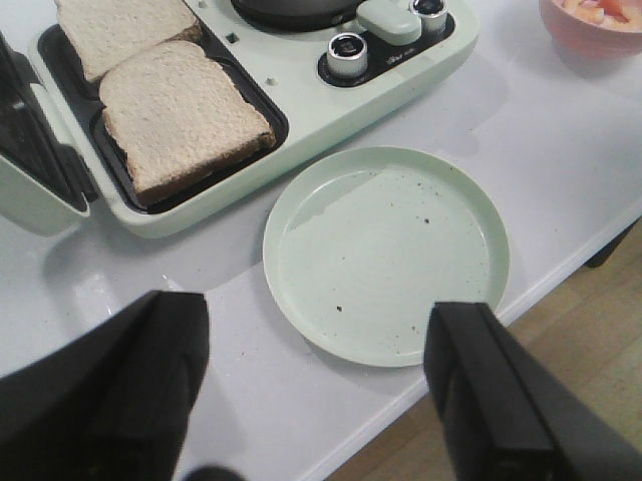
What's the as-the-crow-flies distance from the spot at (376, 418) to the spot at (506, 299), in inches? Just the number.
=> 5.1
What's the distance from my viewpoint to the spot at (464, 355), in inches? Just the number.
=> 3.6
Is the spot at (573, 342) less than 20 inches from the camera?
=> no
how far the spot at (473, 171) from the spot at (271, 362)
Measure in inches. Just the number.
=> 9.1
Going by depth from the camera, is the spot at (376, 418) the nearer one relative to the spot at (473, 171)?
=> yes
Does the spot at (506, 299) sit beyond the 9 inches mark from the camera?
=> yes
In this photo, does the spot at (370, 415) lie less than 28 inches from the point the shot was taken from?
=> yes
